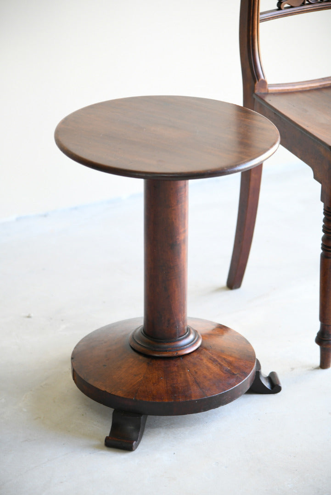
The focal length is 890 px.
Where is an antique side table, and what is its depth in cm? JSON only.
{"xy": [166, 331], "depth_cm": 187.9}
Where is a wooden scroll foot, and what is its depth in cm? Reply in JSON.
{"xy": [126, 430], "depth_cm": 176.6}
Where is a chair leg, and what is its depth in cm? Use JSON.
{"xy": [244, 225], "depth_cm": 229.0}
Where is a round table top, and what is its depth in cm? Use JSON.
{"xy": [168, 137], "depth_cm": 169.5}
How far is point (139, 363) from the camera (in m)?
1.859
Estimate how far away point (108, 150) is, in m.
1.625
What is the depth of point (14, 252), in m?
2.584
